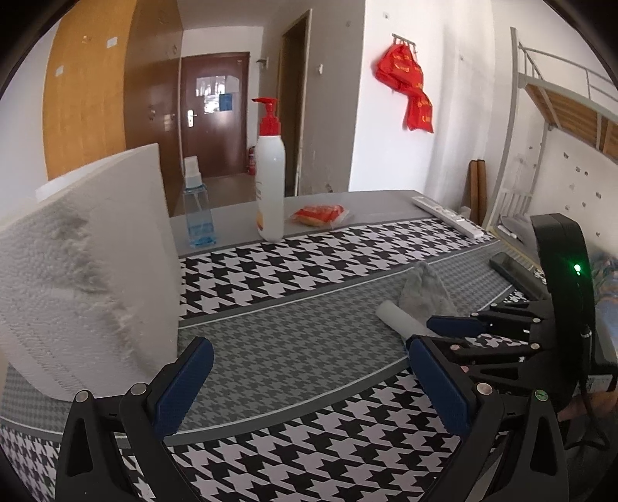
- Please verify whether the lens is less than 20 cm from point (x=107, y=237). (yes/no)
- yes
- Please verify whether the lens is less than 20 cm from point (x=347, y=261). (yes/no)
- no
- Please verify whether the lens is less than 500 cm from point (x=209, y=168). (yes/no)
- yes
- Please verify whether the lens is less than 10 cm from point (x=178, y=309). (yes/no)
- no
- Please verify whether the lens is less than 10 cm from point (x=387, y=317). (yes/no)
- no
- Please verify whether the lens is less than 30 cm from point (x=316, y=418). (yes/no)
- yes
